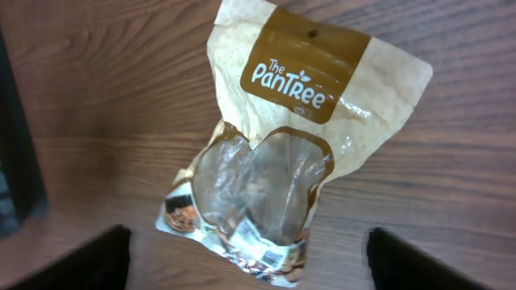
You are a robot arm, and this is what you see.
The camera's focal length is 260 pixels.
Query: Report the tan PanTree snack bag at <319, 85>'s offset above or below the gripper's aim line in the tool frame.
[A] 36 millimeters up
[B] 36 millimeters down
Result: A
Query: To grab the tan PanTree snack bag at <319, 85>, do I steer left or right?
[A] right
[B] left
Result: A
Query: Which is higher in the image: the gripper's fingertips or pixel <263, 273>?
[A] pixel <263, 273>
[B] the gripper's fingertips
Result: B
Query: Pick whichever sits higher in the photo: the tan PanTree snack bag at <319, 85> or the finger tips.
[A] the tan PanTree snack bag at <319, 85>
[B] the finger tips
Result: A
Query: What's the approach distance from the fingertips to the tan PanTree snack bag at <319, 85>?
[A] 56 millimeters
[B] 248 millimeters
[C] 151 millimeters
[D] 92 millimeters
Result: D
